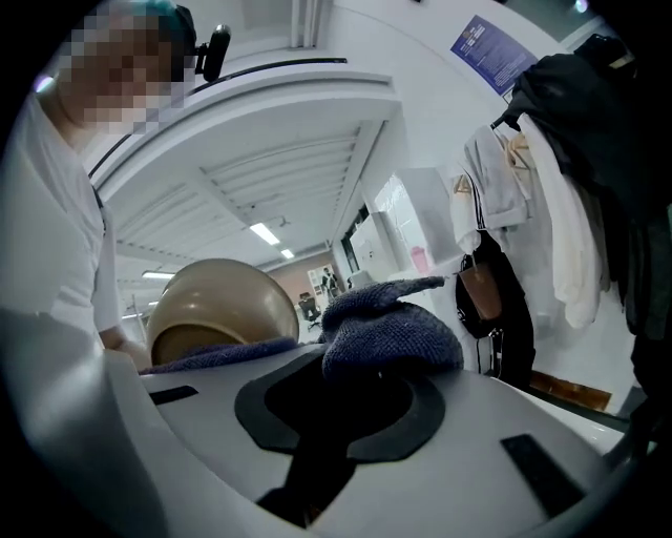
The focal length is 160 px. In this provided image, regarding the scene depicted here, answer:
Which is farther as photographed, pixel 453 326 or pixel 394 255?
pixel 394 255

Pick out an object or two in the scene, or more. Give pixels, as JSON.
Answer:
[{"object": "cloth", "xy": [394, 331]}]

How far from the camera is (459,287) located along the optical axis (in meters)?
0.73

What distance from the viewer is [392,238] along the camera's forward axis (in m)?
1.26

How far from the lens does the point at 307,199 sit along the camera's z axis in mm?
2664

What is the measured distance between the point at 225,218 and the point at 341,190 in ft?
6.78

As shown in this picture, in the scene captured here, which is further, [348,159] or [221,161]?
[348,159]

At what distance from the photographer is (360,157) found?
1.77 meters

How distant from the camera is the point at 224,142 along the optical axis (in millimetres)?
1005

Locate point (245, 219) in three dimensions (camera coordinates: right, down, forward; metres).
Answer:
(-1.576, -0.783, 2.257)

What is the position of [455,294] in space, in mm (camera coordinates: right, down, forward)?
(665, 161, 821)

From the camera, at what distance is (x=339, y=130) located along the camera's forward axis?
1.42 meters

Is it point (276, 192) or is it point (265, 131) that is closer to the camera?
point (265, 131)

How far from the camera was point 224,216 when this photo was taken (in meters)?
2.11

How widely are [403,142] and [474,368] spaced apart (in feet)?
6.21

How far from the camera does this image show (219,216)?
205.8cm

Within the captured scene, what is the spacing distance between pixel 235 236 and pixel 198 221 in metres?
0.93

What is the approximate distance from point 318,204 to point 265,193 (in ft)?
3.80
